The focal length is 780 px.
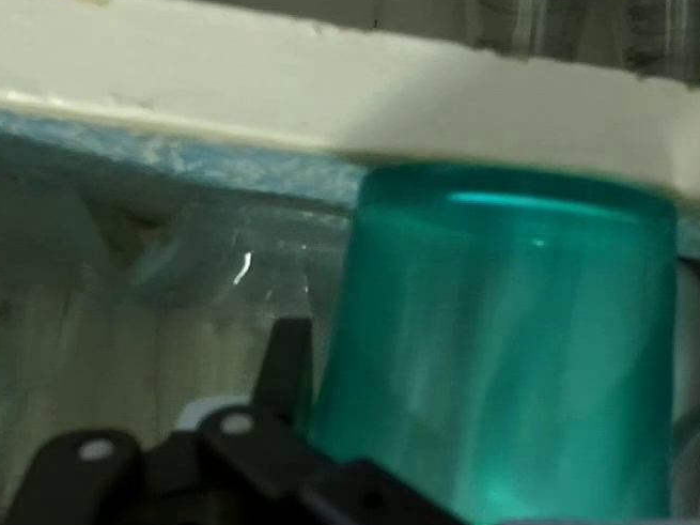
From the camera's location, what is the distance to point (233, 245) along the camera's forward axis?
0.760ft

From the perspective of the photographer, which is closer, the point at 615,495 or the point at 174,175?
the point at 615,495

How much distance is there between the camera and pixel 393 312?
144mm

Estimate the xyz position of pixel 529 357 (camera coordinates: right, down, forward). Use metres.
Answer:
(0.032, 0.017, 0.137)

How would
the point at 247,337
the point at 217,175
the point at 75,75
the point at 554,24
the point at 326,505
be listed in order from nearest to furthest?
the point at 326,505
the point at 75,75
the point at 217,175
the point at 247,337
the point at 554,24

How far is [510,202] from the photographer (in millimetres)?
138

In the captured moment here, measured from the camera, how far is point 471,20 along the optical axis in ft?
1.414

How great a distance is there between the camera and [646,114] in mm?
143

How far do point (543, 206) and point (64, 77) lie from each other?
85mm

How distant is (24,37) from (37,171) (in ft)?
0.315

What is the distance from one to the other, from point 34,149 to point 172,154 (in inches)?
1.61

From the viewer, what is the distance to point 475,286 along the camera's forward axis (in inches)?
5.46

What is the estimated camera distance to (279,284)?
0.786ft

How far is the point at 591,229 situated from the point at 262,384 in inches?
2.51

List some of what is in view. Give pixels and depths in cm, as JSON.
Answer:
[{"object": "teal cup", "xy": [500, 349], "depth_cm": 13.8}, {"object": "white shelf", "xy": [2, 34], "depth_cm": 13.2}]

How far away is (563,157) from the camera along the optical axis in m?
0.142

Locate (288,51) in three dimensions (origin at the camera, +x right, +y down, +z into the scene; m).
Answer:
(-0.011, -0.037, 0.137)

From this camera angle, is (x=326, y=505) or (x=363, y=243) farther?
(x=363, y=243)
